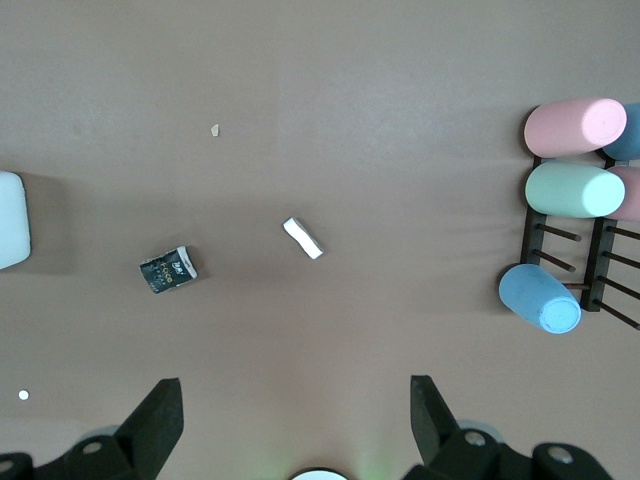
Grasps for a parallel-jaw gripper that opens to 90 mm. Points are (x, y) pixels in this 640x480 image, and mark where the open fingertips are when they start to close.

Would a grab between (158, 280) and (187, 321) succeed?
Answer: No

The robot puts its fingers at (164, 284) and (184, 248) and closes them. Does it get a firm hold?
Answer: No

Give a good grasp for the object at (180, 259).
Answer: [[163, 246], [184, 288]]

